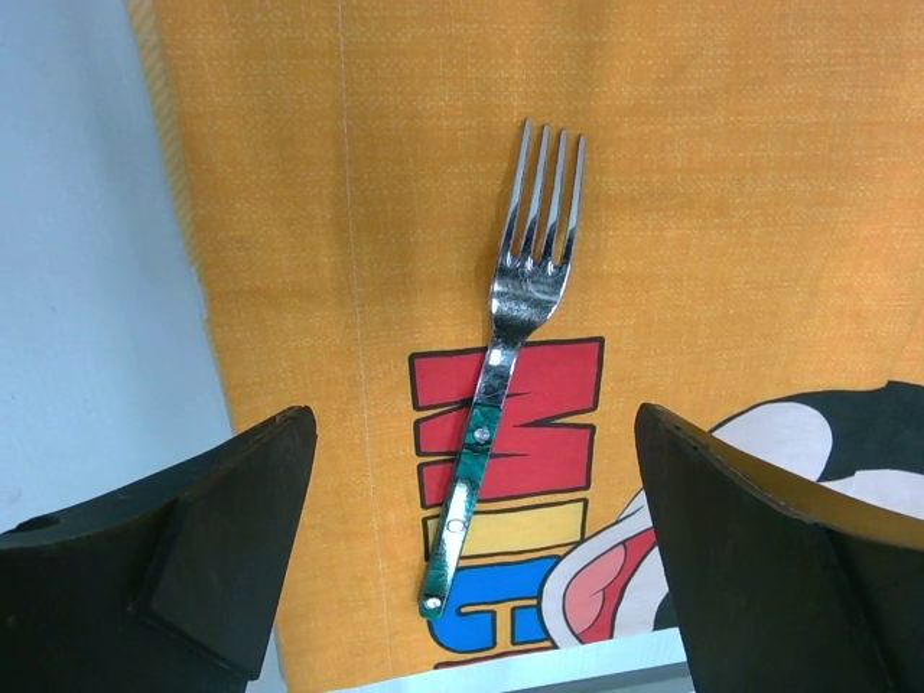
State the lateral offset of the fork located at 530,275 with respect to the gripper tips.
Right by 1.9 cm
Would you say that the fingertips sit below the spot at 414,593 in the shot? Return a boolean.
False
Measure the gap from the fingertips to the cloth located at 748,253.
Approx. 13.2 cm
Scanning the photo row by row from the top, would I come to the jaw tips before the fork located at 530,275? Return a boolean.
False
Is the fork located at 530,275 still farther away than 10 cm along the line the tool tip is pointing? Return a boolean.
False
